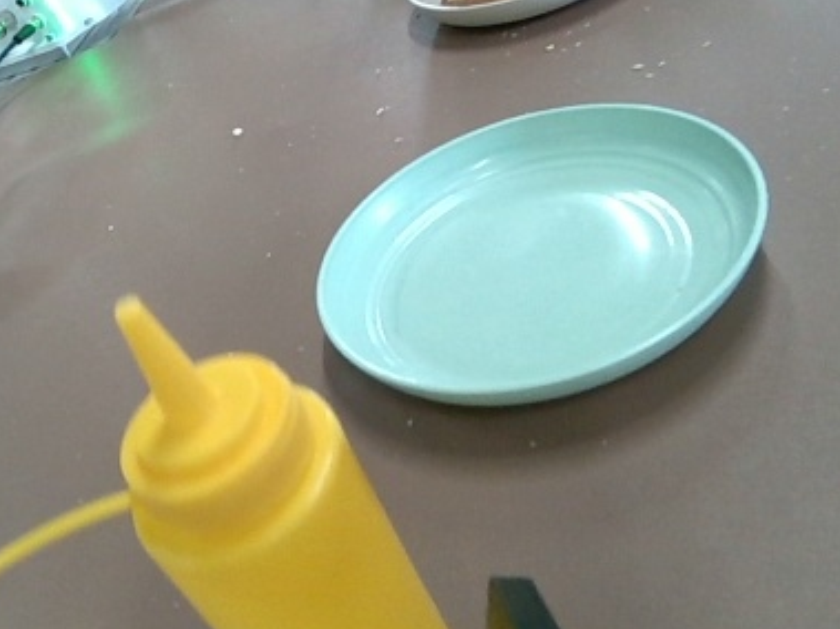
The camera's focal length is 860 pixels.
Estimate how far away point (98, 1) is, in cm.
109.6
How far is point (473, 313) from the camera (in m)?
0.390
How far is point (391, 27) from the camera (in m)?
0.705
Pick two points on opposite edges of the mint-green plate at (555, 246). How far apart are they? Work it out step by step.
True size: about 19.2 cm
Edge pixels: (326, 328), (766, 181)
Size in pixels = sqrt((766 - 326)^2 + (328 - 181)^2) = 464 px
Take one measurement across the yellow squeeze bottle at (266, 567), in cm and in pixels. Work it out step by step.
True size: about 4.4 cm
Edge pixels: (196, 605), (379, 507)
Size in pixels = sqrt((379 - 196)^2 + (605 - 507)^2) = 208 px
